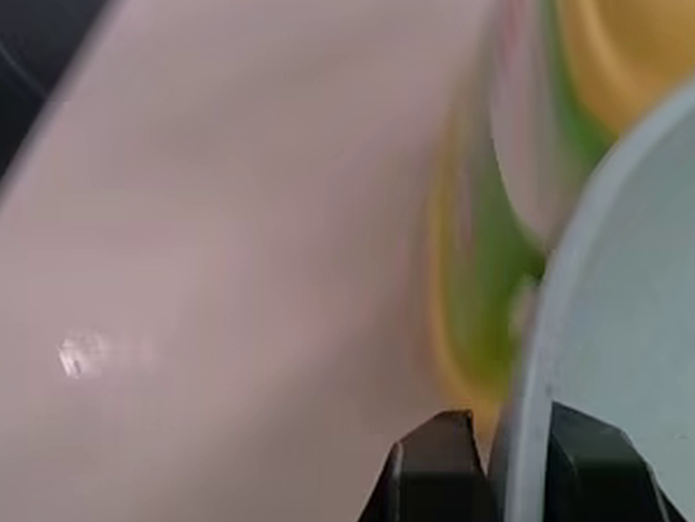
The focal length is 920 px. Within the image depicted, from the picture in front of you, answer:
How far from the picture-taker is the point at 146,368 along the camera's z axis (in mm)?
251

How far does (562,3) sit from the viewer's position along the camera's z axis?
0.478ft

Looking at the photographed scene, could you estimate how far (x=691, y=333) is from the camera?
0.405 feet

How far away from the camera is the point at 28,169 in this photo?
0.279 metres

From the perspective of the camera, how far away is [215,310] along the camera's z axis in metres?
0.264

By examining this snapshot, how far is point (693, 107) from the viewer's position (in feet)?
0.322

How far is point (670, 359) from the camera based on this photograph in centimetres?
12.3

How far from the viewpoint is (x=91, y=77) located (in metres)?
0.303
